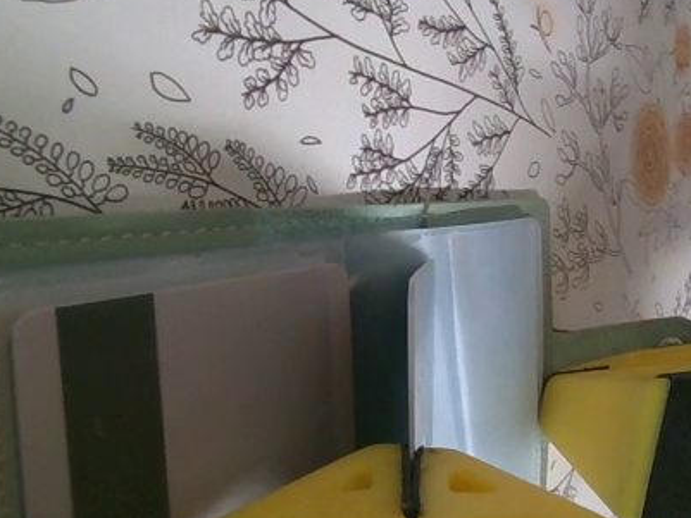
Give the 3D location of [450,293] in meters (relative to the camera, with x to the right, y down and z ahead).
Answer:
(0.023, 0.007, 0.144)

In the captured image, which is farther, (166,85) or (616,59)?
(616,59)

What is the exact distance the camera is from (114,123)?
98mm

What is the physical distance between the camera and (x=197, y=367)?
96 millimetres

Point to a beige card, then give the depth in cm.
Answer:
(245, 408), 10.3 cm

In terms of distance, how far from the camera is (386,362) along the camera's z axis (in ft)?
0.415

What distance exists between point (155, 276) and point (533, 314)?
0.346ft

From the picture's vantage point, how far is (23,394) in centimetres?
8.0

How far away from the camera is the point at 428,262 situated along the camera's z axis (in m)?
0.136

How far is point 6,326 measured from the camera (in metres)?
0.079

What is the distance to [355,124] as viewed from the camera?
0.133m

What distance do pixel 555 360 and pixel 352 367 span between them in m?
0.088

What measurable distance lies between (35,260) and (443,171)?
0.304 feet

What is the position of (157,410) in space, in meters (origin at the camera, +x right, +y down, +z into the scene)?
(-0.025, 0.020, 0.092)

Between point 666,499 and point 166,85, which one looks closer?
point 166,85

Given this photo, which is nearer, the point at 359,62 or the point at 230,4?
the point at 230,4

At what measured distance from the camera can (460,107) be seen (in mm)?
157

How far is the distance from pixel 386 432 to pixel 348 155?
2.11 inches
